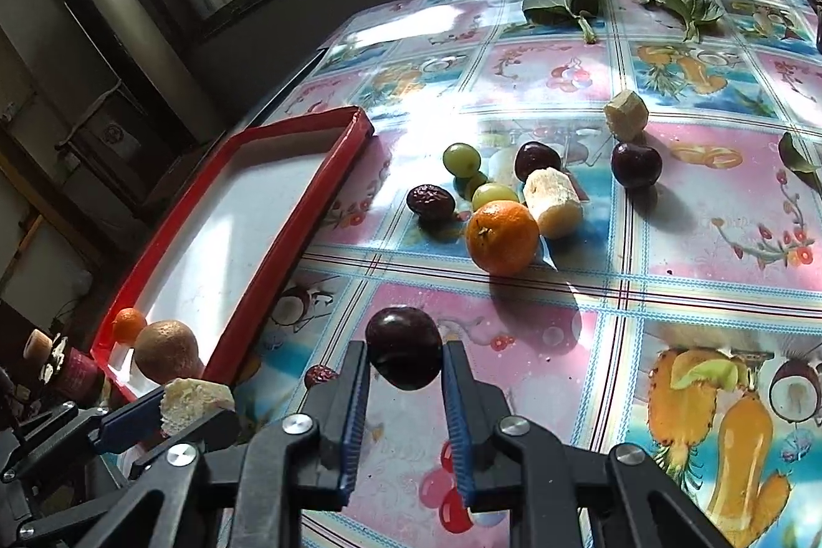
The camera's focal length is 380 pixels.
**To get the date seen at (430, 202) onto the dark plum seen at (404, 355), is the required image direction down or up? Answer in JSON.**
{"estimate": "down"}

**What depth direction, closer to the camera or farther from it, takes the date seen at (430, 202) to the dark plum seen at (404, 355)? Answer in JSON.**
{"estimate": "closer"}

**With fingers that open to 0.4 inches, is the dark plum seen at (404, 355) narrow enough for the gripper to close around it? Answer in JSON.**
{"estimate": false}

